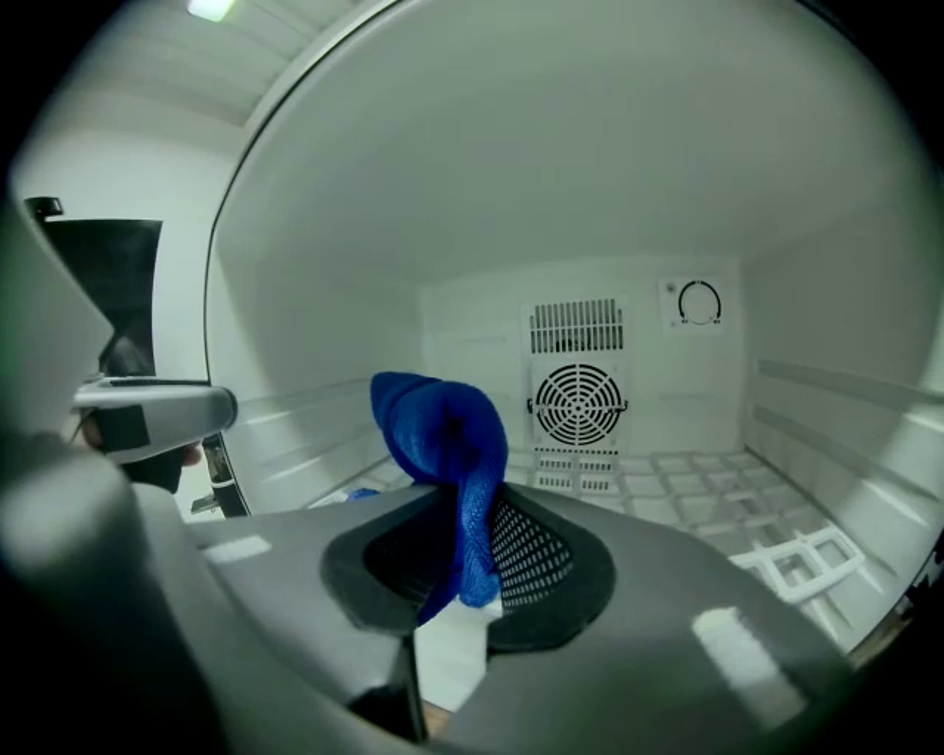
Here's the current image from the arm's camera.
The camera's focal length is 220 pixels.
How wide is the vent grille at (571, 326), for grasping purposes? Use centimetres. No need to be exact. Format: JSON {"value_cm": 5}
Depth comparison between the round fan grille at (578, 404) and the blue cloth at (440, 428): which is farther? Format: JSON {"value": "round fan grille"}
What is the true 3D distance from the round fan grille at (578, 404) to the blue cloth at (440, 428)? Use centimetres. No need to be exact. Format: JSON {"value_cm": 15}
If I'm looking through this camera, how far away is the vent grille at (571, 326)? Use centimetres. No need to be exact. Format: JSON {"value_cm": 20}
